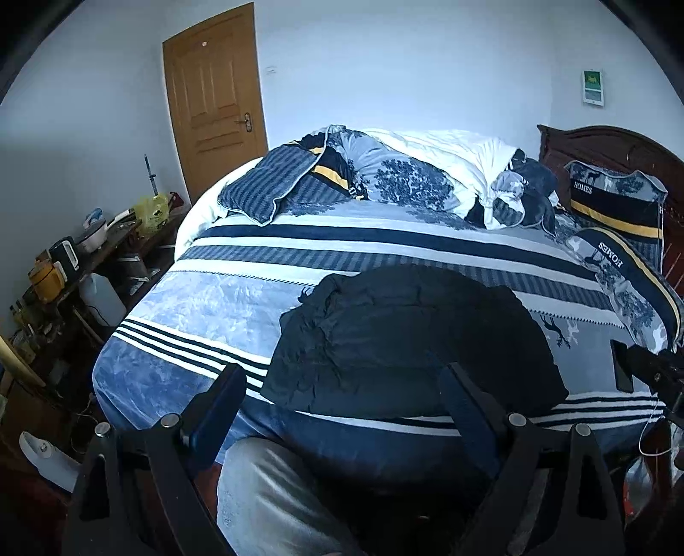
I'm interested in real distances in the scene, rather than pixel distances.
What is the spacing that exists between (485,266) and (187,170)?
2.70 meters

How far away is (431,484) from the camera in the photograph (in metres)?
0.29

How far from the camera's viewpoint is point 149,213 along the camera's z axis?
1.30 metres

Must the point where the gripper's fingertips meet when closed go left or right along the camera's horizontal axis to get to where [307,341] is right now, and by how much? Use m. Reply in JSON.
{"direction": "left", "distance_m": 0.059}

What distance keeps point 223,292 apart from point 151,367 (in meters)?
0.27

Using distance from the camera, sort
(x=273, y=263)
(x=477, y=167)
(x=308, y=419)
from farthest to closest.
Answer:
(x=477, y=167), (x=273, y=263), (x=308, y=419)

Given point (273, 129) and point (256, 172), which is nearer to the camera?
point (256, 172)

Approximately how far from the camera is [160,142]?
5.636ft

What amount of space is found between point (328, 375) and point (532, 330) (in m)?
0.42

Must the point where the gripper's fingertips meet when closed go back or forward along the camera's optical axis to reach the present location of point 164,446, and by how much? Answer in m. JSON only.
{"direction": "back", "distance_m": 0.073}

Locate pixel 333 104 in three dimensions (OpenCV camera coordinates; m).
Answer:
(-0.060, -1.430, 1.621)

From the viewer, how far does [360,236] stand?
2.724 ft

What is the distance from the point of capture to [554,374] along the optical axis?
0.35 m

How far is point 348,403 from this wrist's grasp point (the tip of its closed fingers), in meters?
0.27

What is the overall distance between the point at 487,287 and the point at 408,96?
1707 mm

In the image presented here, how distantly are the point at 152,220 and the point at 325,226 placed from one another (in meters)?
1.27

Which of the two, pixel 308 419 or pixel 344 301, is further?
pixel 344 301

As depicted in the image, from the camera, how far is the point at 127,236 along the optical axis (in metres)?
1.18

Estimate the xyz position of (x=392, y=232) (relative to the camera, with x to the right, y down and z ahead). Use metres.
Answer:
(0.169, -0.203, 0.846)

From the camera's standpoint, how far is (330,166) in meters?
1.03

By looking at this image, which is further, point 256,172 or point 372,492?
point 256,172

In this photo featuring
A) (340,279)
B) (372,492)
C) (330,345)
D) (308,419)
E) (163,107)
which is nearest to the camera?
(372,492)

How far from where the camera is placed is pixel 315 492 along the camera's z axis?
0.29 meters

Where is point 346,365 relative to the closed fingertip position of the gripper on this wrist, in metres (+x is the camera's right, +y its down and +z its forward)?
(0.009, 0.080, 0.282)

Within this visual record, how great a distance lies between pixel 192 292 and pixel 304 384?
0.47m

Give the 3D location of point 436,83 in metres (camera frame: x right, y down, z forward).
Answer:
(0.696, -1.537, 1.371)

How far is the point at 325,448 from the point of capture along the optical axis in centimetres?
34.6
